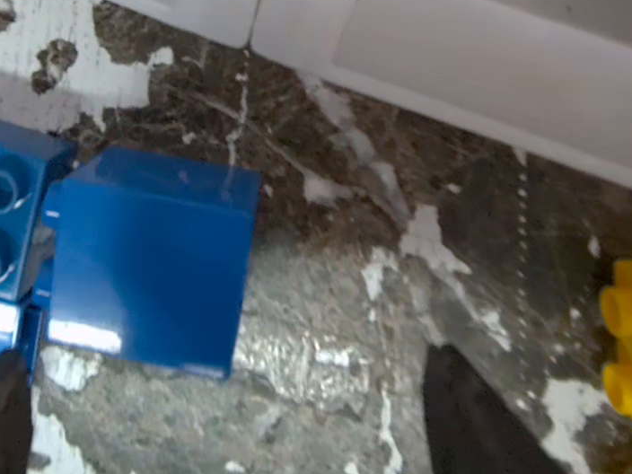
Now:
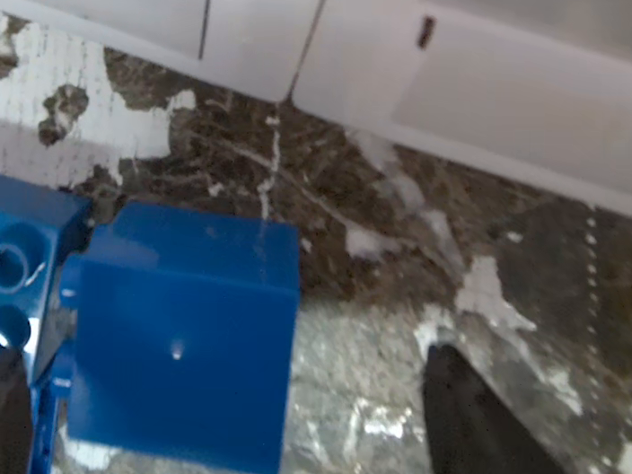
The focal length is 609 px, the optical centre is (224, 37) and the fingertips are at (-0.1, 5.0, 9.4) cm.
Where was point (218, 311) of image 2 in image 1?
[179, 232]
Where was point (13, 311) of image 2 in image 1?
[3, 233]
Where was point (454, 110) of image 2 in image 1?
[387, 53]
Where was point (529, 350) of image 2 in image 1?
[464, 291]
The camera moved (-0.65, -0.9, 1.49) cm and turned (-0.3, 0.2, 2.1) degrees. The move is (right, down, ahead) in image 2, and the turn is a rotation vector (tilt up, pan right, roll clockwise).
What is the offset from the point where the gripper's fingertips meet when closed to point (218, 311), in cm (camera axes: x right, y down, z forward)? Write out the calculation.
Match in image 1: (179, 232)
Lens distortion: small
Without the rotation = (179, 232) rotated by (0.3, -0.2, -2.1) degrees = (184, 230)
Parallax in y = 230 − 311 = -81 px
Pixels from centre = 230 − 37 = 193 px
Depth = (focal length × move down − pixels from centre × move ahead) ÷ parallax = (609 × (-0.9) − 193 × 1.49) ÷ (-81) = (-548.1 − 287.57) ÷ (-81) = -835.67 ÷ (-81) = 10.3 cm
Right of the camera ≈ -0.1 cm
Down from the camera ≈ 4.3 cm
Offset = (right, down, depth) − fingertips = (-0.1, 4.3, 10.3) − (-0.1, 5.0, 9.4) = (0.0, -0.7, 0.9) cm
Between the fingers? maybe
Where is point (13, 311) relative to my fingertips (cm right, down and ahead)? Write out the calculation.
Match in image 1: (3, 233)
Lens distortion: small
Without the rotation = (3, 233) rotated by (0.3, -0.2, -2.1) degrees = (8, 238)
Parallax in y = 238 − 311 = -73 px
Pixels from centre = 238 − 37 = 201 px
Depth = (focal length × move down − pixels from centre × move ahead) ÷ parallax = (609 × (-0.9) − 201 × 1.49) ÷ (-73) = (-548.1 − 299.49) ÷ (-73) = -847.59 ÷ (-73) = 11.6 cm
Right of the camera ≈ -4.0 cm
Down from the camera ≈ 4.9 cm
Offset = (right, down, depth) − fingertips = (-4.0, 4.9, 11.6) − (-0.1, 5.0, 9.4) = (-3.9, -0.1, 2.2) cm
Between the fingers? no
